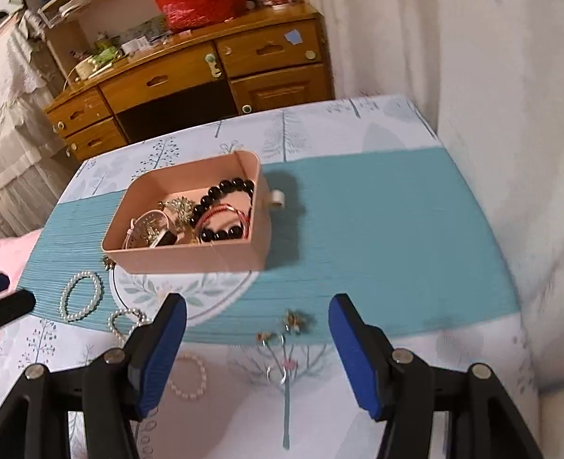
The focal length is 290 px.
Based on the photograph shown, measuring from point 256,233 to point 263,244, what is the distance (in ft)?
0.065

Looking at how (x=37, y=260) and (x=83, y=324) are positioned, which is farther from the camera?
(x=37, y=260)

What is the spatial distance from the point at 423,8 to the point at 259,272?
0.426 meters

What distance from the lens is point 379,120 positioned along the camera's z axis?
0.387m

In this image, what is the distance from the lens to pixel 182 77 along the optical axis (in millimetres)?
869

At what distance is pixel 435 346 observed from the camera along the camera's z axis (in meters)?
0.194

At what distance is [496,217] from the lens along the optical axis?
0.791 ft

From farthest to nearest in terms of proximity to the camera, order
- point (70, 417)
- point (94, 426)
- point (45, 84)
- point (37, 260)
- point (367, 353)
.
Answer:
1. point (45, 84)
2. point (37, 260)
3. point (70, 417)
4. point (367, 353)
5. point (94, 426)

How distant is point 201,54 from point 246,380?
953 millimetres

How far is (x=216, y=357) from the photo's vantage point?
8.80 inches

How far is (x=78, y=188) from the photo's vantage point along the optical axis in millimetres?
453

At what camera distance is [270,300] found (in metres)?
0.250

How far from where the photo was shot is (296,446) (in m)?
0.168

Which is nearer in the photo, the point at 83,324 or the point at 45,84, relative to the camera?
the point at 83,324

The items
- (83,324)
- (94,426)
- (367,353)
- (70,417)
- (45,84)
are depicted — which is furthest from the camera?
(45,84)

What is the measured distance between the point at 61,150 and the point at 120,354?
1493mm

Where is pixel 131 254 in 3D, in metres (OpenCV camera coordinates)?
(-0.149, 0.026, 0.261)

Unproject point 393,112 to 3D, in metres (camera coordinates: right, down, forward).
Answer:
(0.173, -0.176, 0.395)

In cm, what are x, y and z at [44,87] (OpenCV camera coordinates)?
(-111.3, -68.1, 90.5)

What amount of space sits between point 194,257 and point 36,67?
1426 mm

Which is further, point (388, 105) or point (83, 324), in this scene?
point (388, 105)

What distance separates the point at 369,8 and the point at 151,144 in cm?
51.0

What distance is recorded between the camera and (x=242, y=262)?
0.854 feet
